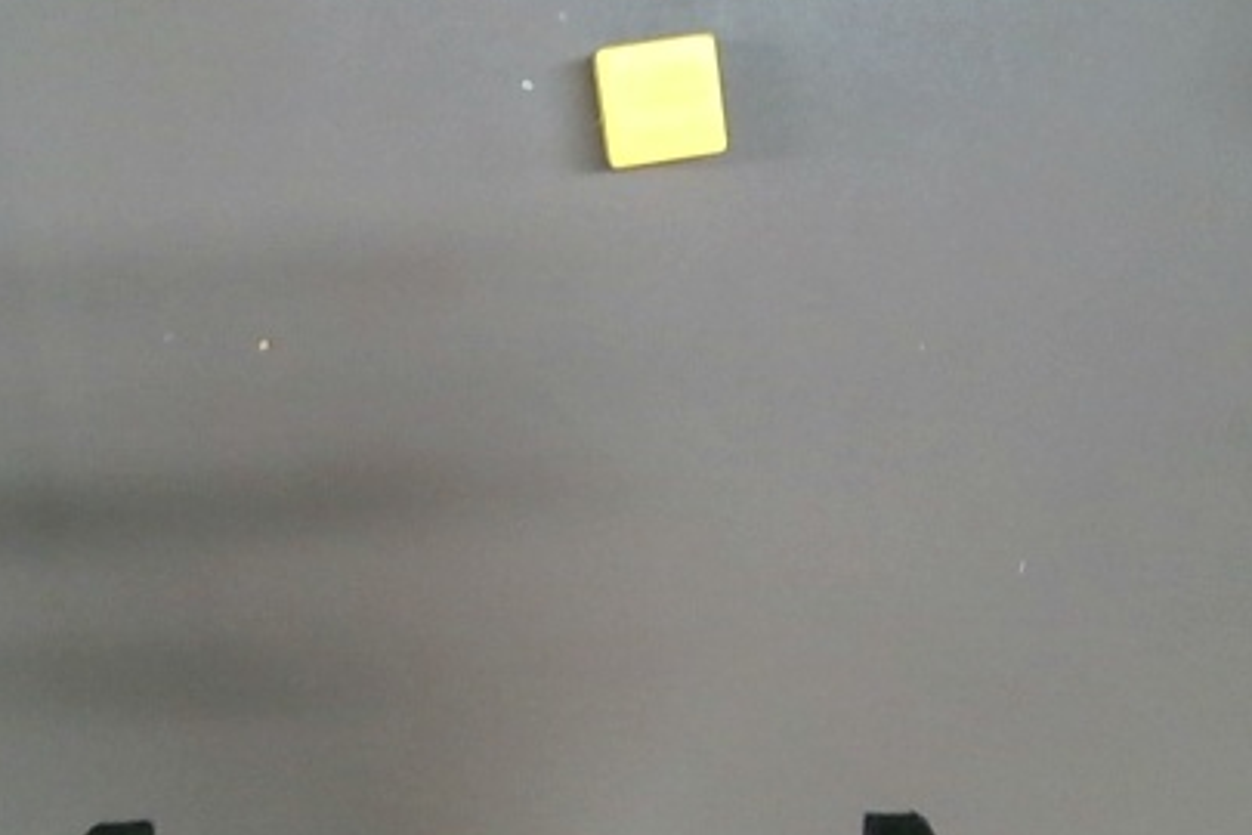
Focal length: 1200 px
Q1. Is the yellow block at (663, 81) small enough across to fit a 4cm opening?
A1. no

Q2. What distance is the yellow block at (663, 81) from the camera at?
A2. 49.9cm

